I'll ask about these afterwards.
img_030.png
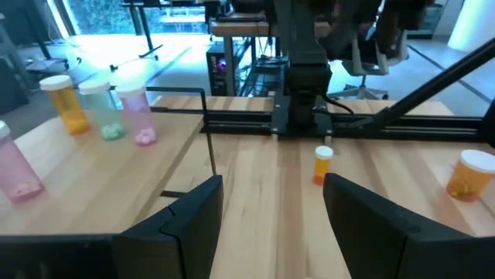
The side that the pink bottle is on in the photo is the left.
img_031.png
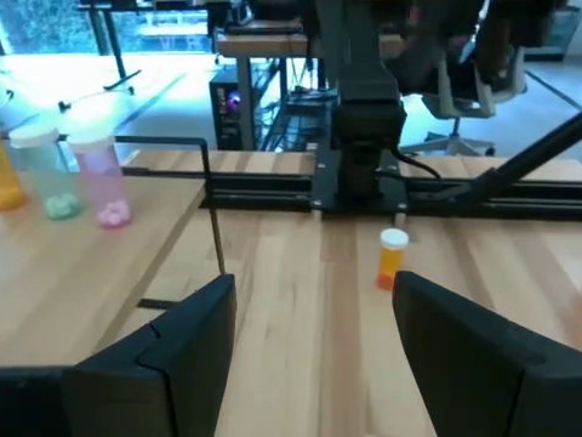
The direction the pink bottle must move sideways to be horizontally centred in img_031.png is right.
